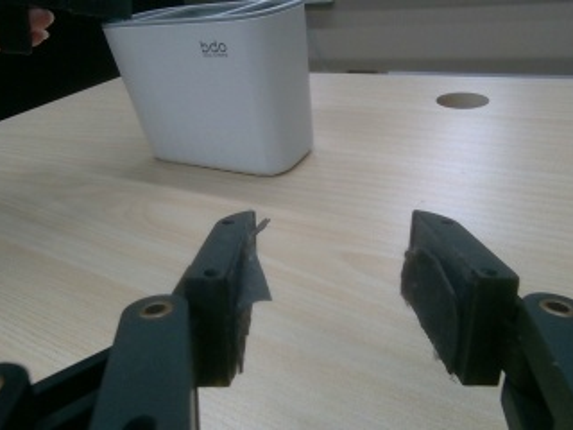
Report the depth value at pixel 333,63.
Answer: 171.9cm
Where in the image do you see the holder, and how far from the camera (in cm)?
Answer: 215,85, 26.4cm
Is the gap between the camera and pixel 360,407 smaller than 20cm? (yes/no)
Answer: Yes
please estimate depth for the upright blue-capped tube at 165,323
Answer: There isn't an upright blue-capped tube in this view.
